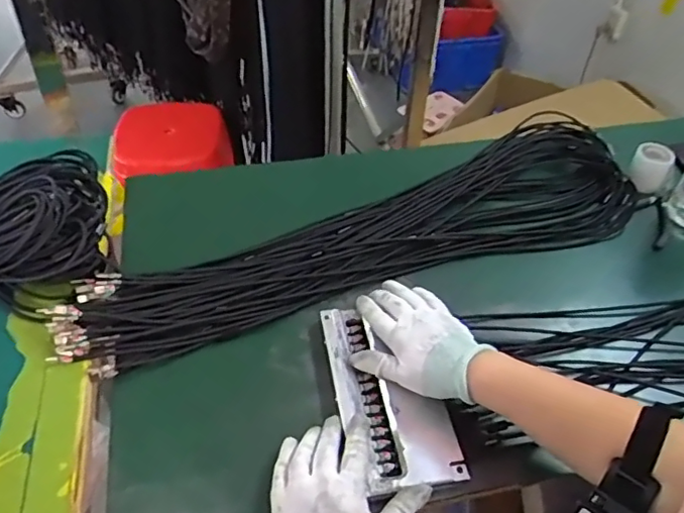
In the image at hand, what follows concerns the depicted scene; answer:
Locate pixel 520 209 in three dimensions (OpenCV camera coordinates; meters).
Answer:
(0.236, -0.062, 0.770)

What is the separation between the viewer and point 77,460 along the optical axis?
1.648 feet

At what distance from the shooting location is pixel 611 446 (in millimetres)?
454

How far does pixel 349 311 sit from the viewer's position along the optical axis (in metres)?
0.627

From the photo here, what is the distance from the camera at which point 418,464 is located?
0.510 m

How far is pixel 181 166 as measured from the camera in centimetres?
141.0

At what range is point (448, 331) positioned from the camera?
55.2 centimetres

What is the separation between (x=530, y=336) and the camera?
623 millimetres

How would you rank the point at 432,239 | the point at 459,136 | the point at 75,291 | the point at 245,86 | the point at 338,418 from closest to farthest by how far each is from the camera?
the point at 338,418 < the point at 75,291 < the point at 432,239 < the point at 245,86 < the point at 459,136

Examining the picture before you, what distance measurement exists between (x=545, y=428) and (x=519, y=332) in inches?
6.22

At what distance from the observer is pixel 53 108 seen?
887mm

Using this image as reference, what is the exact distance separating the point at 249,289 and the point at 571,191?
0.459 m

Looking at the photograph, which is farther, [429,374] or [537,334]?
[537,334]

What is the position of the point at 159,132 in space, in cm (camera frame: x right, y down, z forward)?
(-44.2, -30.0, 141.2)

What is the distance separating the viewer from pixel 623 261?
0.727 metres

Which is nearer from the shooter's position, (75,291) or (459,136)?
(75,291)

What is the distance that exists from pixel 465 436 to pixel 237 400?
0.220 metres

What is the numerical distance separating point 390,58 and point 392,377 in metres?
0.999

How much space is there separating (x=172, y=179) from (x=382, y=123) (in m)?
1.286

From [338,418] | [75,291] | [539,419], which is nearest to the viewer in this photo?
[539,419]

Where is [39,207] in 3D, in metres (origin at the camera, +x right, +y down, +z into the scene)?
(-0.315, -0.051, 0.606)

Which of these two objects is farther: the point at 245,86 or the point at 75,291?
the point at 245,86

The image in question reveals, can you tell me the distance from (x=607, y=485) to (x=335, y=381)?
25.0 centimetres
